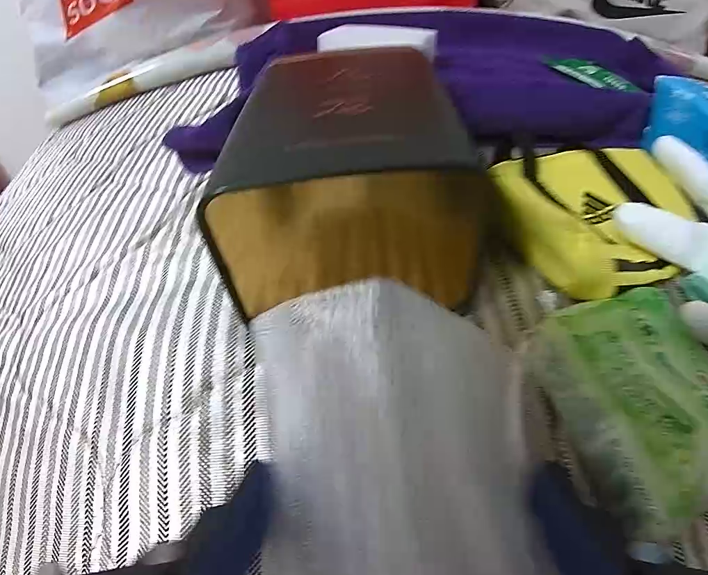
1. What is the direct line distance between the spot at (87, 461) and the spot at (261, 52) in cm? Leave out the unit.
26.8
2. I want the one farther from the camera, the spot at (71, 496) or the spot at (638, 184).
spot at (638, 184)
3. What's the distance from my viewpoint to the spot at (87, 461) in cm? Leave out the unit.
12.6
4. Which one's nearer, the spot at (663, 98) or the spot at (261, 52)?
spot at (663, 98)
5. Tell me how far into the scene the spot at (148, 203) sits, measured from the camera. In cm, please. Leave out the unit.
22.8
6. How much distance separates the camera from the spot at (432, 354) in cm? Leave out the unit.
10.9
